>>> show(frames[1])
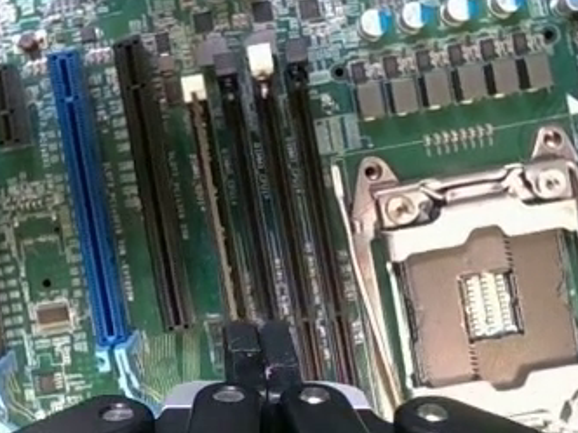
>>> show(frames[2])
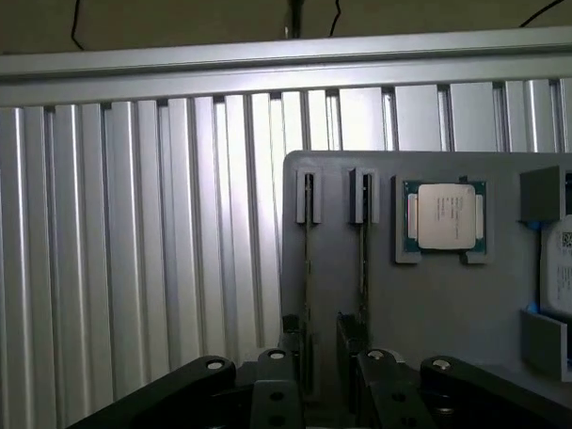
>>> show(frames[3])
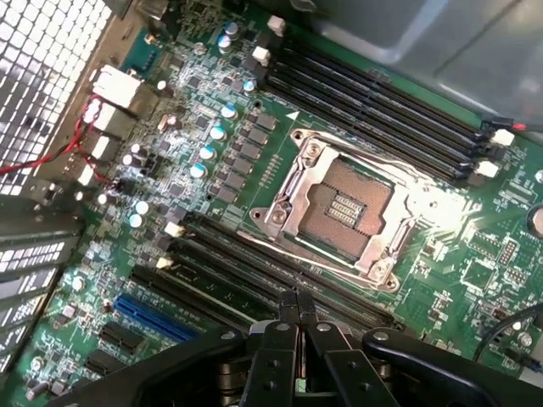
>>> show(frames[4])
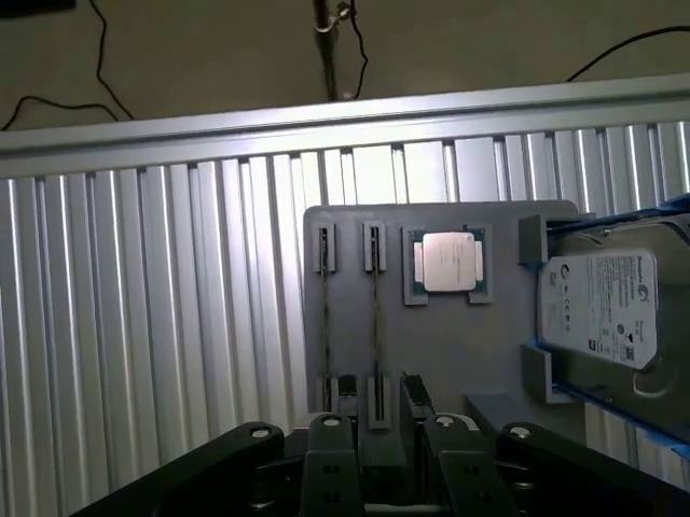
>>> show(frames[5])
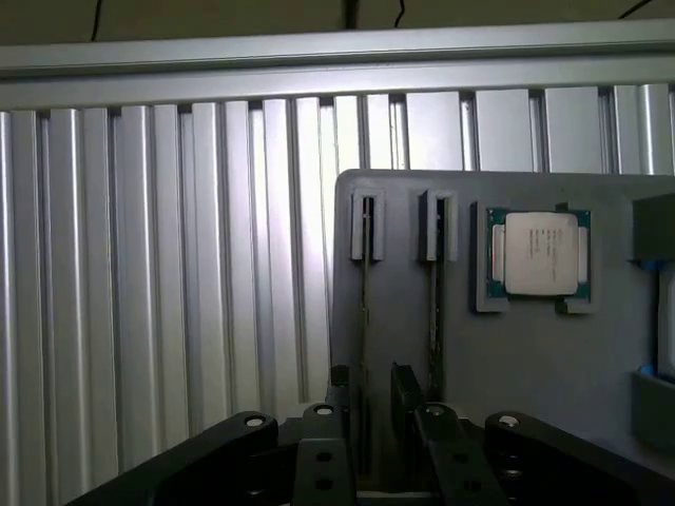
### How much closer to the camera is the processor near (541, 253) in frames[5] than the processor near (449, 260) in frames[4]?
0.09 m

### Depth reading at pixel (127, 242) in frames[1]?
0.21 m

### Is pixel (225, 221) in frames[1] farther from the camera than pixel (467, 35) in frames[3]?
Yes

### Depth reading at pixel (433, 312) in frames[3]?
0.20 m

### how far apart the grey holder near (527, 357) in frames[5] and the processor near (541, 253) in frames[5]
0.06 m

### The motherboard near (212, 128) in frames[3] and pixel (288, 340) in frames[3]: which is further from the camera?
The motherboard near (212, 128) in frames[3]

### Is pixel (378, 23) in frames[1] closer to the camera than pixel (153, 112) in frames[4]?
Yes

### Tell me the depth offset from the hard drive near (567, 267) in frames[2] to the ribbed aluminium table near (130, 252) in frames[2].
0.04 m

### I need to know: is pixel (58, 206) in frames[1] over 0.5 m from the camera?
No

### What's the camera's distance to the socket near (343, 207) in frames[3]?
0.21 m

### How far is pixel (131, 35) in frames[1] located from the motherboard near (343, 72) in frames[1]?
0.07 m

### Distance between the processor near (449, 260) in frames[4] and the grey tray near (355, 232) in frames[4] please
0.07 m

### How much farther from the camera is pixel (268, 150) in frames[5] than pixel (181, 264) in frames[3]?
0.03 m

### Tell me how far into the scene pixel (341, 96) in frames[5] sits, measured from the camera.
0.23 m

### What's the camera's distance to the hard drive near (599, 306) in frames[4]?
0.24 m

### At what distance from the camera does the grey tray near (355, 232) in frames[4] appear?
0.32 m

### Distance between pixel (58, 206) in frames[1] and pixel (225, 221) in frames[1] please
0.05 m

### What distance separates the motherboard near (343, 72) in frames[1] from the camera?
0.21 m

